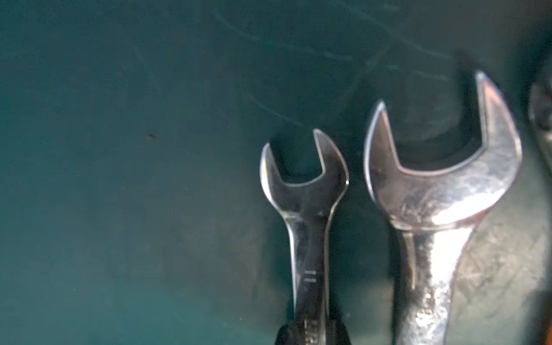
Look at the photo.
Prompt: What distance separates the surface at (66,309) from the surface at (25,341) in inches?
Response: 1.5

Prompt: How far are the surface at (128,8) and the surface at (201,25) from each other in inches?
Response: 0.7

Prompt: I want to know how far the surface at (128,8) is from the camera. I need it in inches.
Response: 2.9

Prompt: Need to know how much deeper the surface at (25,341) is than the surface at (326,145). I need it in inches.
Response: 3.1

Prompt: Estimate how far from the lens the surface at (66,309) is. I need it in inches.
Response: 5.1

